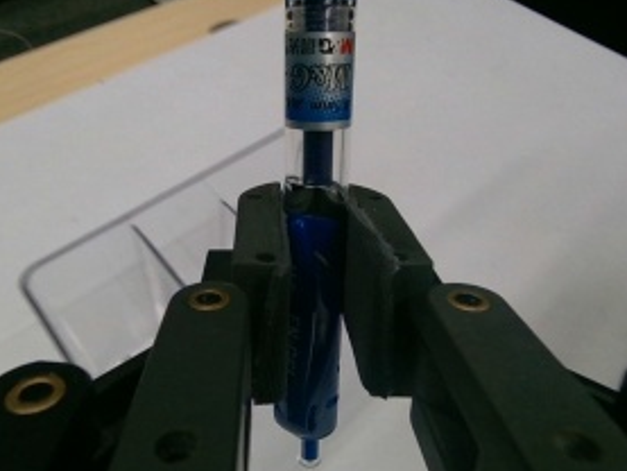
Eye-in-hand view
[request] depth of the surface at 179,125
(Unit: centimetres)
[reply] 34.5 centimetres.
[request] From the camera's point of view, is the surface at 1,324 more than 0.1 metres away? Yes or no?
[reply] Yes.
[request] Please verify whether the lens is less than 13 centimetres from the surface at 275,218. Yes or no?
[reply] Yes.
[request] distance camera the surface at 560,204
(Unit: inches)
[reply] 13.8 inches.
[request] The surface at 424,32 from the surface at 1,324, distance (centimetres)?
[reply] 41.0 centimetres.
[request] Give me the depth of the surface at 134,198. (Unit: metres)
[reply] 0.303 metres.
